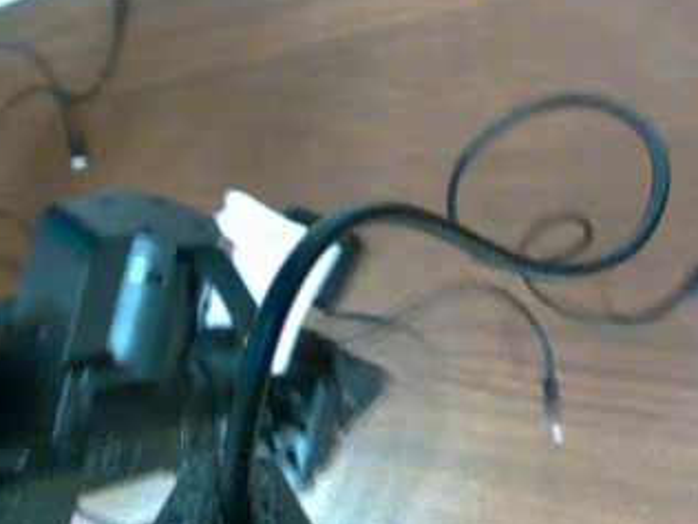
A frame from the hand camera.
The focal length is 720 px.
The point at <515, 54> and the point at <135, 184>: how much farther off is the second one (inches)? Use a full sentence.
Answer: The point at <135, 184> is farther from the camera than the point at <515, 54> by 7.6 inches.
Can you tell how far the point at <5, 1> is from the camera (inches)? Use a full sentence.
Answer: The distance between the lens and the point at <5, 1> is 32.8 inches.
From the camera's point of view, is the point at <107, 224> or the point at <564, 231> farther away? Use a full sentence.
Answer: Comparing the point at <564, 231> with the point at <107, 224>, the object at greater depth is the point at <564, 231>.
